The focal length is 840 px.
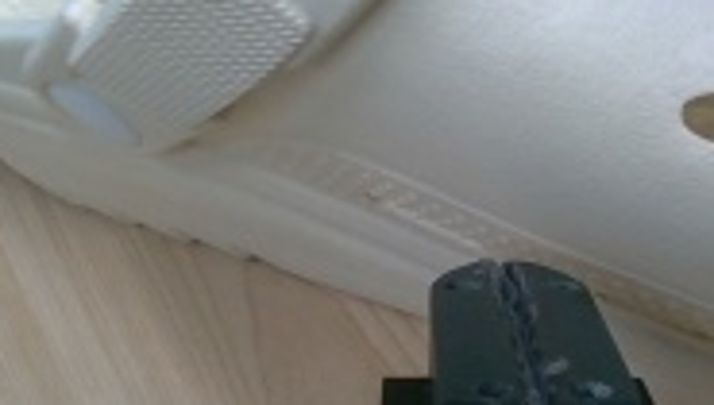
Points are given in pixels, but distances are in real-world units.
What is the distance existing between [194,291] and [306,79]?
70 mm

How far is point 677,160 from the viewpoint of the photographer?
0.087 metres

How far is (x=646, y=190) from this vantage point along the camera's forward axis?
0.292 feet

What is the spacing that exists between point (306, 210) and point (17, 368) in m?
0.090

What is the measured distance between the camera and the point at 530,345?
0.083 m

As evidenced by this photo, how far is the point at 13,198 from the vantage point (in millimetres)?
213

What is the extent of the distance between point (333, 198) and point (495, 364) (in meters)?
0.052

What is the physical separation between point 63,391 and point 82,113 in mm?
79

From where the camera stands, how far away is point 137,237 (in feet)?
0.635

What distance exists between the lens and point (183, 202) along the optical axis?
0.544 feet

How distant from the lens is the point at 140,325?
18.1 cm

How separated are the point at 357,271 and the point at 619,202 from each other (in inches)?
2.86

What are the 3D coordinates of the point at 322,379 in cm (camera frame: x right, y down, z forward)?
(-0.6, 3.4, 16.0)

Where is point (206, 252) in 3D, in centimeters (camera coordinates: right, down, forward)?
(-3.2, 1.1, 18.5)

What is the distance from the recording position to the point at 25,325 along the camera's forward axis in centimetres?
19.2

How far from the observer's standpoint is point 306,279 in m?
0.173

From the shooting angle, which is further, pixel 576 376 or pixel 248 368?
pixel 248 368

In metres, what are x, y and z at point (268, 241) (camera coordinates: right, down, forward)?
(-0.017, 0.008, 0.163)

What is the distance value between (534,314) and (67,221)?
0.144 metres
